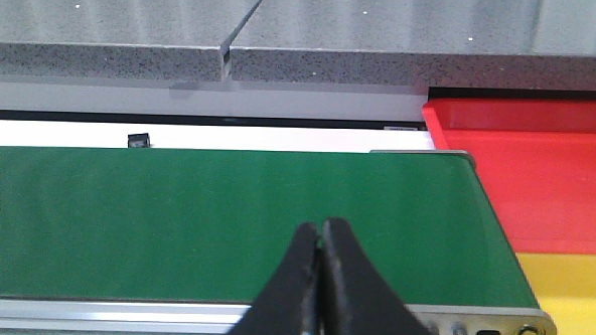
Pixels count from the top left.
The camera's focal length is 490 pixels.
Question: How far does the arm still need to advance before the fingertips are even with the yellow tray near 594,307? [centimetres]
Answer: 16.9 centimetres

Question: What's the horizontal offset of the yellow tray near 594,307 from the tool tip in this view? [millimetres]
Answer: Right 176 millimetres

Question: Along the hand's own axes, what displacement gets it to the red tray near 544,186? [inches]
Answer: Right 7.9 inches, down 5.7 inches, forward 12.3 inches

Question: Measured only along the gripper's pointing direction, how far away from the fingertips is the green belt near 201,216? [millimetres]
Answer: 169 millimetres

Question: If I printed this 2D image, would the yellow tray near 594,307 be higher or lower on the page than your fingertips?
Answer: Lower

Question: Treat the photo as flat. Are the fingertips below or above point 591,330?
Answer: Above

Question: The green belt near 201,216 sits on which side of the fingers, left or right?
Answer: Left

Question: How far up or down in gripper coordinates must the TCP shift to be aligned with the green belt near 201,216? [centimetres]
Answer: Down 9.1 centimetres

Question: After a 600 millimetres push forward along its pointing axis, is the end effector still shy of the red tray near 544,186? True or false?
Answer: False

